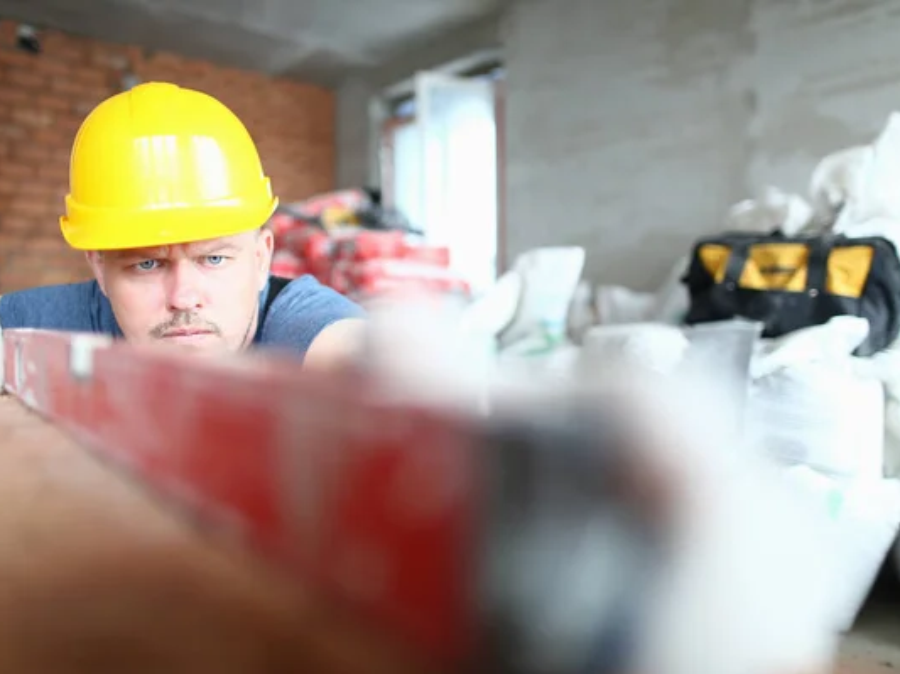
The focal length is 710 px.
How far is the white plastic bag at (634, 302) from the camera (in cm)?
287.7
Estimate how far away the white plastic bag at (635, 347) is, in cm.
180.9
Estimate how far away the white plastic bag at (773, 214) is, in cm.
257.8
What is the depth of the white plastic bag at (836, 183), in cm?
224.0
